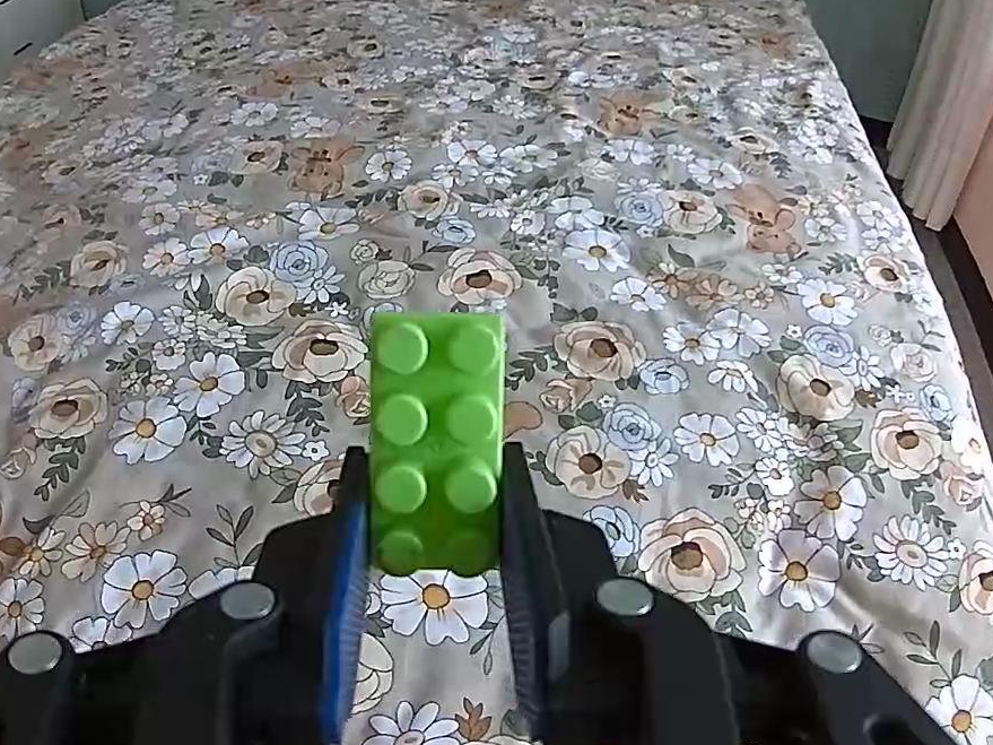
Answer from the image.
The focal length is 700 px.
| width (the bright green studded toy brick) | 0.021 m |
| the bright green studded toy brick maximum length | 0.041 m |
